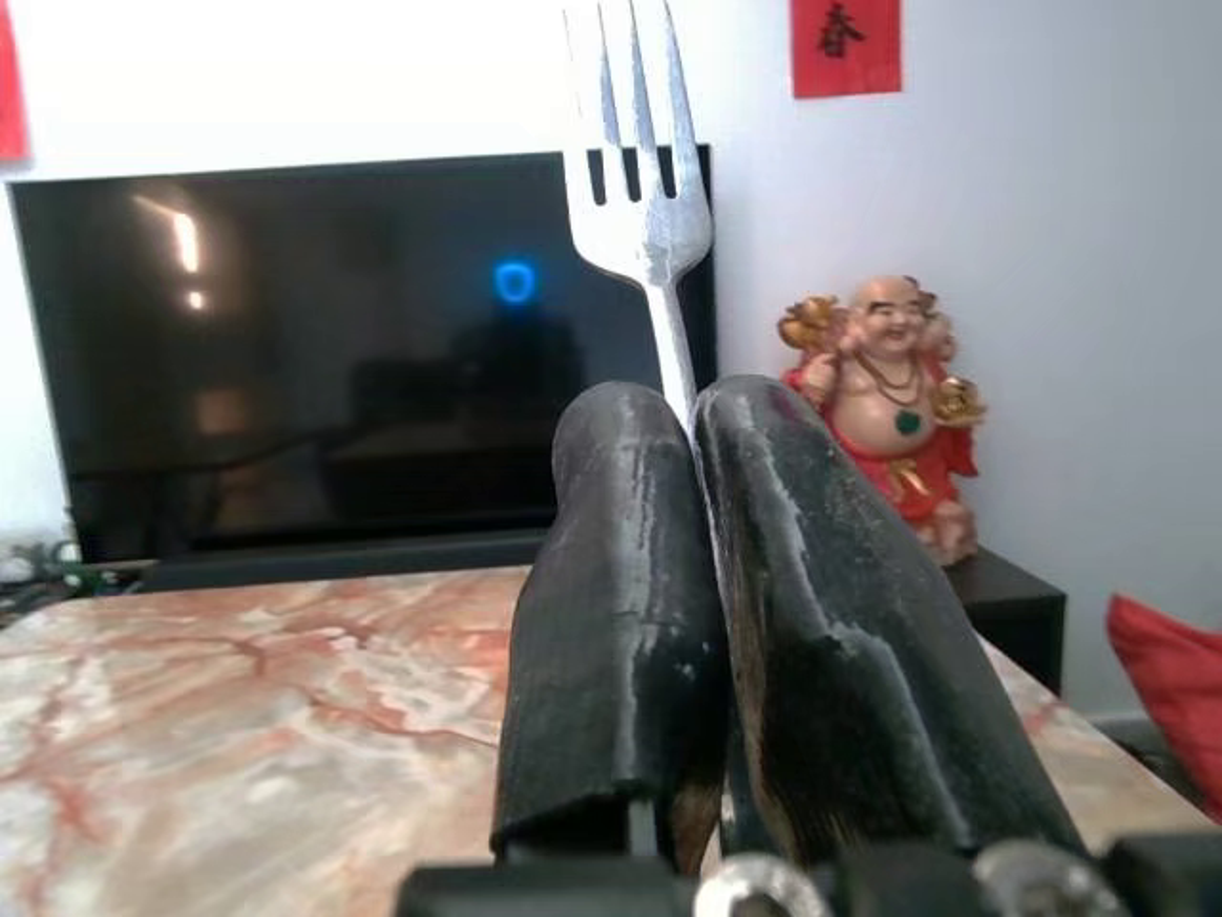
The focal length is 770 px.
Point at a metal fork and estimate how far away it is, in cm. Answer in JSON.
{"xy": [652, 239], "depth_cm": 12.0}
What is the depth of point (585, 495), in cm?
7.5
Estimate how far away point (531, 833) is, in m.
0.063
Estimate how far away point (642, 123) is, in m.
0.124
